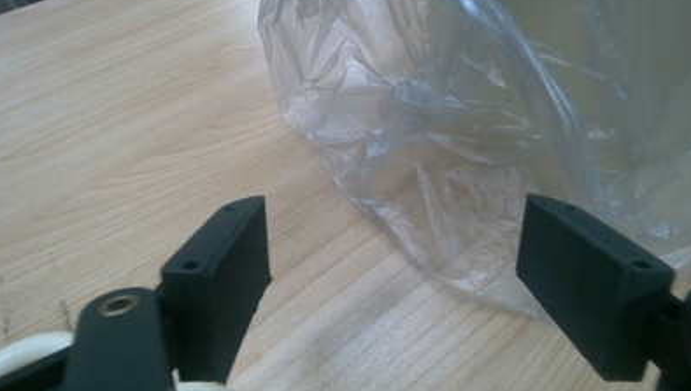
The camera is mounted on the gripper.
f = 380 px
Ranking pixel column 0, row 279 and pixel column 393, row 318 by depth, the farther comes out as pixel column 0, row 279.
Relative to the camera, pixel column 644, row 286 sits at a depth of 6.4 cm.
The camera sees pixel column 400, row 262 at a depth of 15.7 cm.
From the viewpoint of this photo, pixel column 27, row 211 is 18.9 cm away.
In the real scene, pixel column 541, row 260 and pixel column 0, row 279 are separated by 21.1 cm, point to point.
Checking pixel column 306, row 316 against pixel column 541, row 260, the farther from the camera turns out to be pixel column 306, row 316.
